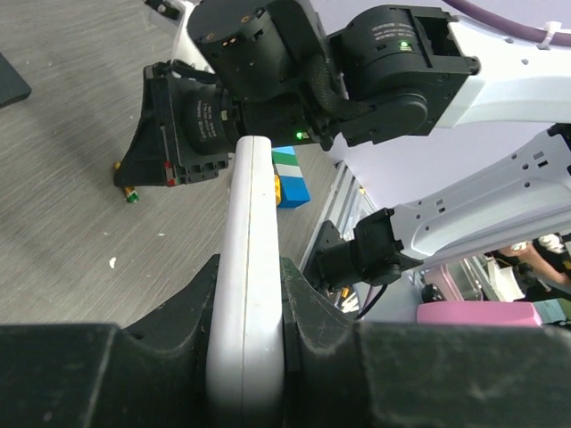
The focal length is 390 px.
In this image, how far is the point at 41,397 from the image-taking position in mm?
29

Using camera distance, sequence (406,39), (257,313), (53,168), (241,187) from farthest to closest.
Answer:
(53,168)
(406,39)
(241,187)
(257,313)

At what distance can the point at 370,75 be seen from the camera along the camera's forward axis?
242 millimetres

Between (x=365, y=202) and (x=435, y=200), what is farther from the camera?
(x=365, y=202)

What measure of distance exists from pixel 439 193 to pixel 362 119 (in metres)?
0.25

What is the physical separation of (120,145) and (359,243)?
325mm

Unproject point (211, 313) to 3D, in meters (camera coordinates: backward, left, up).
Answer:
(-0.090, 0.018, -0.024)

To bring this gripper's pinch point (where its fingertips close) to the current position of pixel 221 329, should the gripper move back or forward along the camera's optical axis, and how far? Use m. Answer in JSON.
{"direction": "back", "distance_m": 0.067}

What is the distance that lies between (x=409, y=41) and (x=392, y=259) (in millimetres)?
306

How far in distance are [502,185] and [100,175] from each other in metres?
0.40

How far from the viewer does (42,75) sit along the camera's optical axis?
0.34 metres

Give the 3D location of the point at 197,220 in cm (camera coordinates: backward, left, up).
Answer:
(-43.6, 10.1, -0.8)

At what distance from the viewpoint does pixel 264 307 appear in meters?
0.09

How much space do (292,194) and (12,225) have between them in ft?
1.17

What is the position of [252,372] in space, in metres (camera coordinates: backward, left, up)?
(-0.074, 0.006, -0.031)

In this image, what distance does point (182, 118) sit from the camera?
0.30 m

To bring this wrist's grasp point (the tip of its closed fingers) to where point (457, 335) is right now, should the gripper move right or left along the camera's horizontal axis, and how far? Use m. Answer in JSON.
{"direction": "right", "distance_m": 0.030}

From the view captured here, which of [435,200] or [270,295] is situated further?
[435,200]

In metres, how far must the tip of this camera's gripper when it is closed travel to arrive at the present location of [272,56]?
0.13

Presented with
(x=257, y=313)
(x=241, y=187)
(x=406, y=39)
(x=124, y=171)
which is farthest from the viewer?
(x=124, y=171)

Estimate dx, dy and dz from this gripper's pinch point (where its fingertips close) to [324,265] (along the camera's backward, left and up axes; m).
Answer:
(-0.426, -0.071, -0.057)

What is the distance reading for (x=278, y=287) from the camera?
96 mm

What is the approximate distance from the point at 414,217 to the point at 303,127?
262mm

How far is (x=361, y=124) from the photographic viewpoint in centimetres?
25.5

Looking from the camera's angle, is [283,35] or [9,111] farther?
[9,111]

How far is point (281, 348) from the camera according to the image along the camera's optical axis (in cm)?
8.1

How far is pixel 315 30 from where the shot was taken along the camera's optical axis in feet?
0.73
